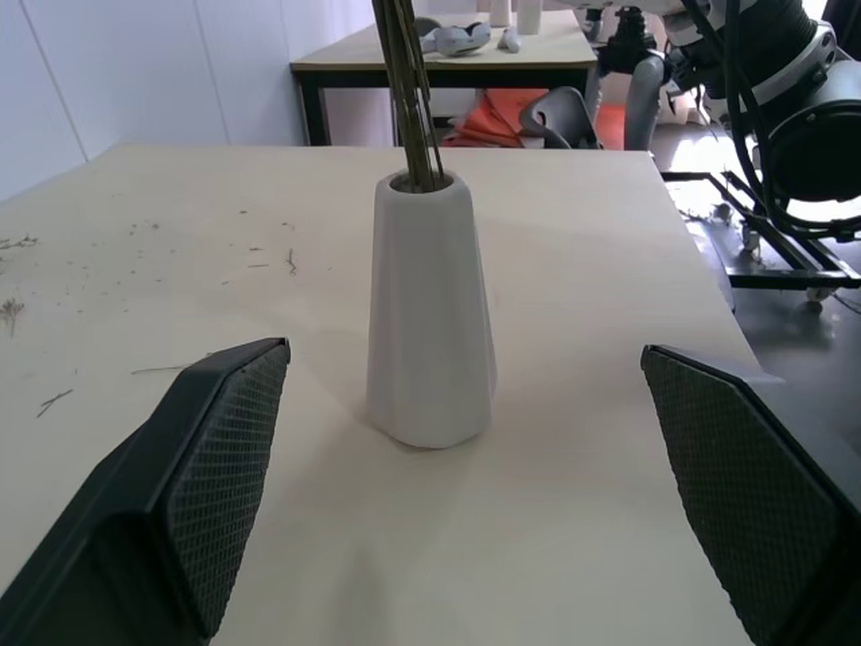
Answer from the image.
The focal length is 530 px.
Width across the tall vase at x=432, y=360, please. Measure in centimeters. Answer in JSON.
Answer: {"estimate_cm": 5.7}
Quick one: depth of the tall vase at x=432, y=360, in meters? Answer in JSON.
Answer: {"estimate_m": 0.260}
